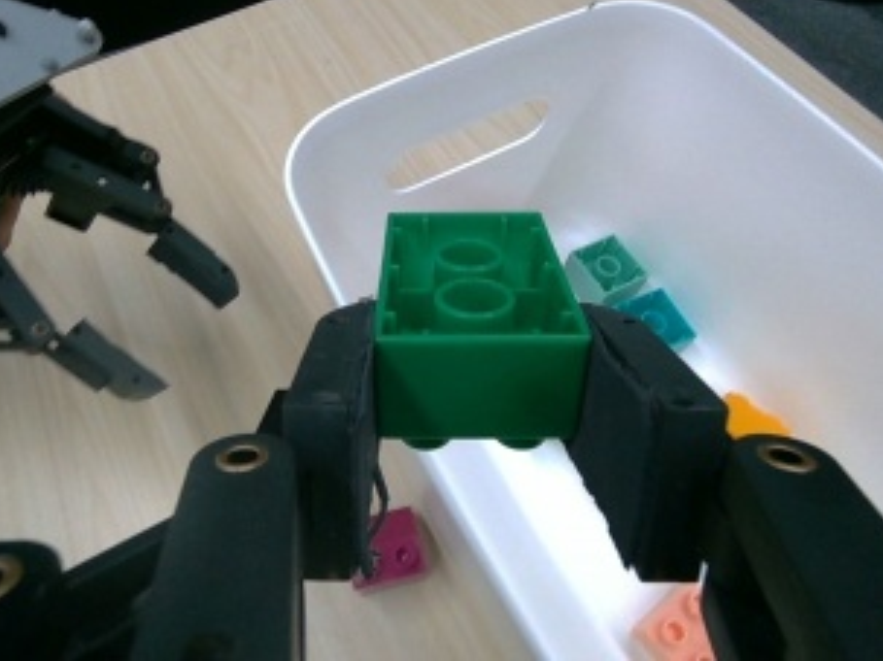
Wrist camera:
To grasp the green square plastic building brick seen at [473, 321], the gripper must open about 30 mm.
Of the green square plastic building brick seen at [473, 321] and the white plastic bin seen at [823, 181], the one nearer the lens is the green square plastic building brick.
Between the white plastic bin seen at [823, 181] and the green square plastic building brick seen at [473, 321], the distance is 206 mm.
